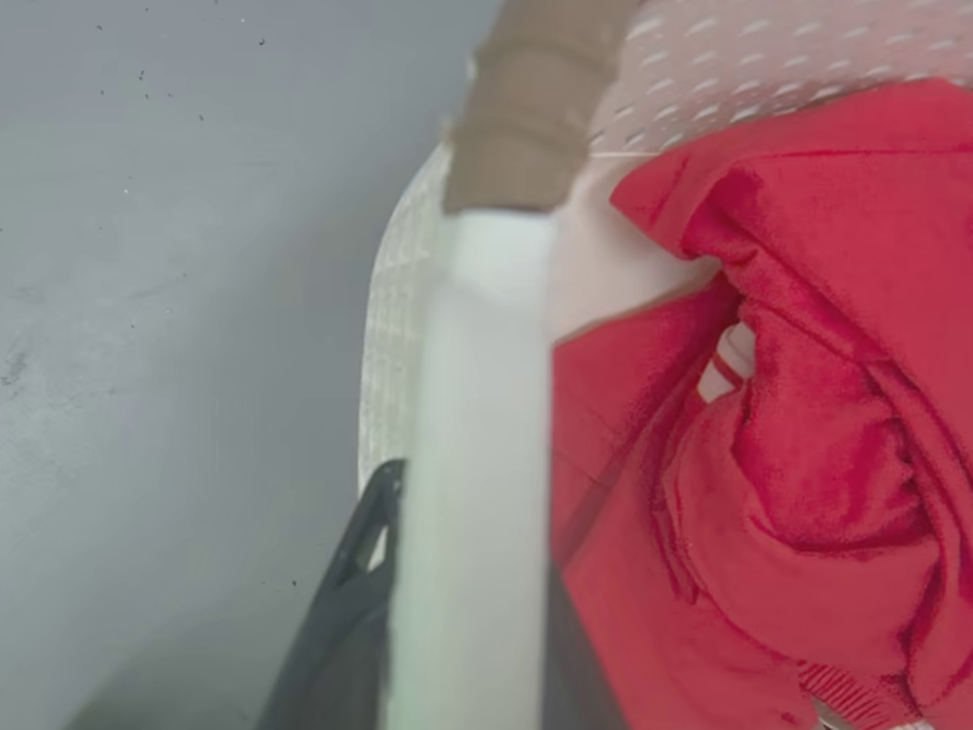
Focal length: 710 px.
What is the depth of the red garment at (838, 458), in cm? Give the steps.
Physical size ≈ 19.4 cm
Opposite edges: (836, 710), (843, 99)
Size in the image = √((843 − 836)² + (710 − 99)²) = 611 px
Distance from the camera = focal length × physical size ÷ size in the image = 710 × 19.4 ÷ 611 = 22.5 cm
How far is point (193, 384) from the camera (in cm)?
40.9
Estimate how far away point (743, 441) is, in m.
0.212
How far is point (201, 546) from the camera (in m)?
0.430
